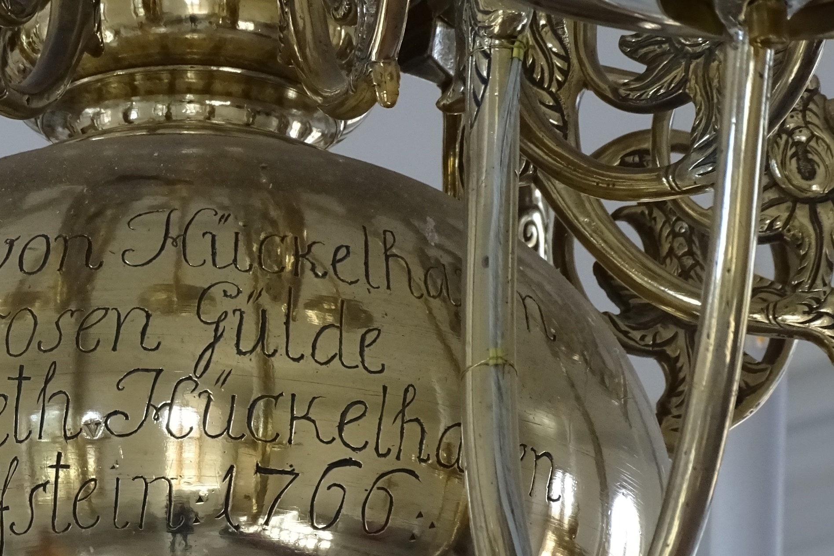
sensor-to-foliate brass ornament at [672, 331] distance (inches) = 46.9
